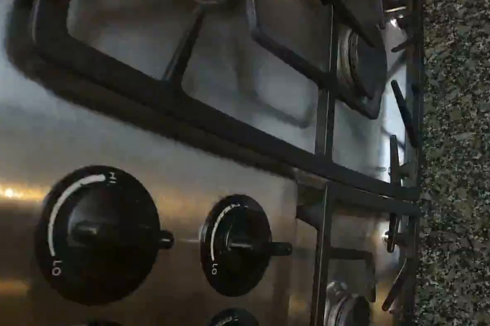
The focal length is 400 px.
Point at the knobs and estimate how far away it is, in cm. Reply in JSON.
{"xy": [103, 243], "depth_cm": 19.1}
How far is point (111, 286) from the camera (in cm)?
19.8
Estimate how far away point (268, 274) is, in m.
0.29
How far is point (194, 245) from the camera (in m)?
0.24
